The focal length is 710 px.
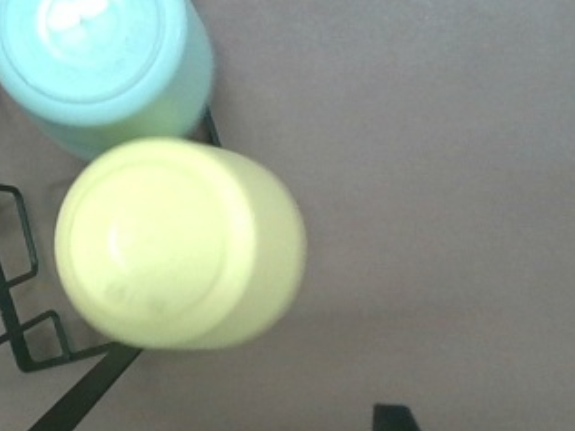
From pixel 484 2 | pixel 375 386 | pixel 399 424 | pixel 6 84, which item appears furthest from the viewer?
pixel 375 386

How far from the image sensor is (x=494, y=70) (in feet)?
1.08

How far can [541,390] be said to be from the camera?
34.4 centimetres

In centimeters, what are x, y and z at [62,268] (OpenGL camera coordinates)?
(-5.9, -1.4, -18.1)

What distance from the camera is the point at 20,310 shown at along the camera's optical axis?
35.3 centimetres

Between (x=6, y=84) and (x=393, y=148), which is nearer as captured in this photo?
(x=6, y=84)

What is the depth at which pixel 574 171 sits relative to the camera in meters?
0.33

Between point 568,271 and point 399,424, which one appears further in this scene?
point 568,271

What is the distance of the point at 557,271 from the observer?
0.34m

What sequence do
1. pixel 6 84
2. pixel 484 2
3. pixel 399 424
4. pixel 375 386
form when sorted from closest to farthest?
pixel 399 424
pixel 6 84
pixel 484 2
pixel 375 386

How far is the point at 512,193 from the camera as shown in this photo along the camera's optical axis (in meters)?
0.33

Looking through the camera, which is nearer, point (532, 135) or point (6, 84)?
point (6, 84)

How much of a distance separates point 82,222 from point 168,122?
40 mm

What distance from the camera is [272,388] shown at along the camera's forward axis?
35.1 cm

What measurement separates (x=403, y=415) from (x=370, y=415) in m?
0.21

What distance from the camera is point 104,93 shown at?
18.3 centimetres

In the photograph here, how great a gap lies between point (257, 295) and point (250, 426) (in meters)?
0.19

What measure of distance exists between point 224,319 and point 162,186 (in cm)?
3.7

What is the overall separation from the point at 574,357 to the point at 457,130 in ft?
0.38

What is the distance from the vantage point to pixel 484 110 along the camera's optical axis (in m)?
0.33

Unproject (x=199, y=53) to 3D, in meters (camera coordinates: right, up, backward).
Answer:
(-0.025, 0.046, -0.196)

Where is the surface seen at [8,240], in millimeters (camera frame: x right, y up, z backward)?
(-142, -13, -348)

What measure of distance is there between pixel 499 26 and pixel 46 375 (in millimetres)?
278
